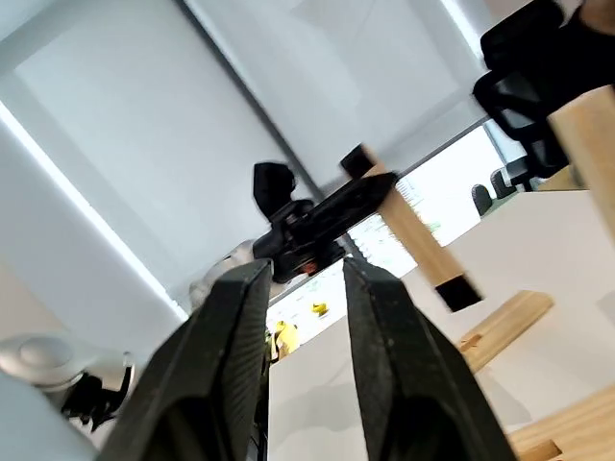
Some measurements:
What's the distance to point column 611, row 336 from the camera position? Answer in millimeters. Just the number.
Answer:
283
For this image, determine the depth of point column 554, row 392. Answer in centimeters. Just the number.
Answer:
27.2
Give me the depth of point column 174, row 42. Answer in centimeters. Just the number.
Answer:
141.9
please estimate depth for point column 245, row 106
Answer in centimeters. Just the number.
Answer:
150.0
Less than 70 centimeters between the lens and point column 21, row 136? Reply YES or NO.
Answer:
NO
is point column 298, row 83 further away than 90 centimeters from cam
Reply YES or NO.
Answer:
YES
